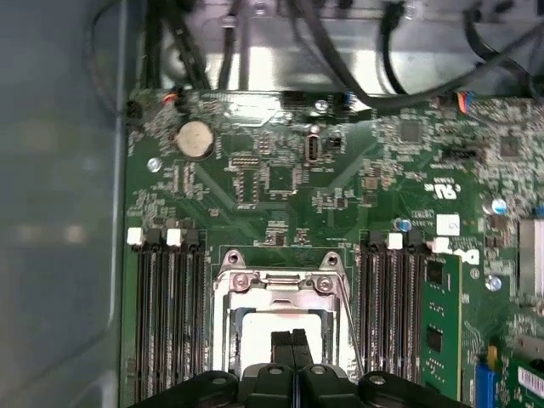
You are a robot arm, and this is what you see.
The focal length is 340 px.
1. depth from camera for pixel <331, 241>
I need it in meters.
0.191 m
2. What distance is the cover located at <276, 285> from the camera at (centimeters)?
18.5 cm
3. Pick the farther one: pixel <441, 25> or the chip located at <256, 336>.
pixel <441, 25>
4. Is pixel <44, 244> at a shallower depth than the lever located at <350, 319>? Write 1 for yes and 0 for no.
1
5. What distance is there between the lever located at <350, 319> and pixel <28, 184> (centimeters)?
16.4 cm
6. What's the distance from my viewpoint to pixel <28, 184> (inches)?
4.6 in
